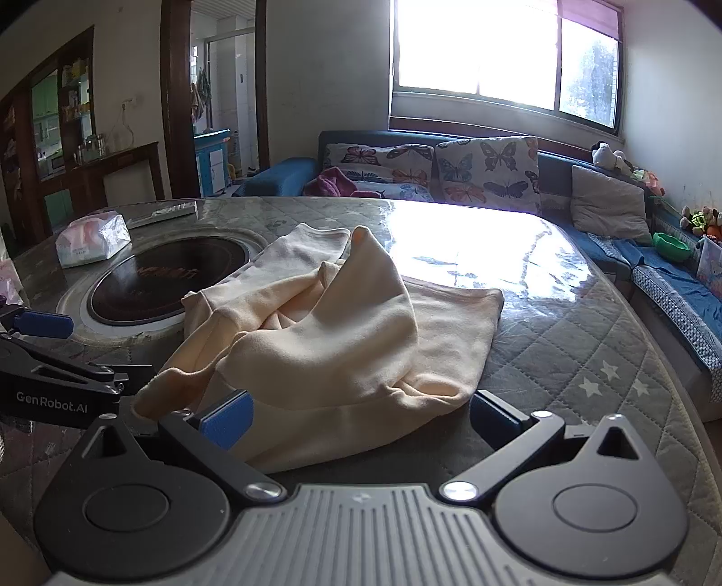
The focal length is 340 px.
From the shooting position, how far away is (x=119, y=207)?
0.72m

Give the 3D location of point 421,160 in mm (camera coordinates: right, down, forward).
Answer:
(339, -848, 1718)

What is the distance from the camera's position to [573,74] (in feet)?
6.21

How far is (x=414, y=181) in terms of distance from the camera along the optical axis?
68.42 inches

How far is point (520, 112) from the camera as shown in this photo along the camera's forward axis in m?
2.12

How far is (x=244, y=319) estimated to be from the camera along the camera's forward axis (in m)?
0.23

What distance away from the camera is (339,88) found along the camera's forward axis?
68.06 inches

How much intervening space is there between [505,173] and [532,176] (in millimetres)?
174

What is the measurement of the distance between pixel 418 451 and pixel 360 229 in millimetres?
181

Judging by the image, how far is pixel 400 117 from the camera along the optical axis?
6.743ft

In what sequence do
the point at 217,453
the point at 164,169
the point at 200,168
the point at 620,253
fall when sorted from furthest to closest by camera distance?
the point at 200,168
the point at 164,169
the point at 620,253
the point at 217,453

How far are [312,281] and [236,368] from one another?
0.15 meters

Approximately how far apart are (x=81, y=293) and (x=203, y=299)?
266 mm

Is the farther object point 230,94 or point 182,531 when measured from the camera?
point 230,94

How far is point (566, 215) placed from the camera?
173.3cm

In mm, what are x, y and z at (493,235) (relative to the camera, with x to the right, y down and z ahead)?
(211, -122, 494)

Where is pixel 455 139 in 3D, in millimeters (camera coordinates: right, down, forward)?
(567, -1037, 1759)

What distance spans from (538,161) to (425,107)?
1082mm

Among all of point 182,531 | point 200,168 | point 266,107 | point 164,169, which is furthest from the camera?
point 200,168

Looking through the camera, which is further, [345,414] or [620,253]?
[620,253]

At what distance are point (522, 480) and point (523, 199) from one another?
197.2 centimetres

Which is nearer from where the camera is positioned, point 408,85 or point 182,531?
point 182,531

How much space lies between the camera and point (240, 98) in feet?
11.49
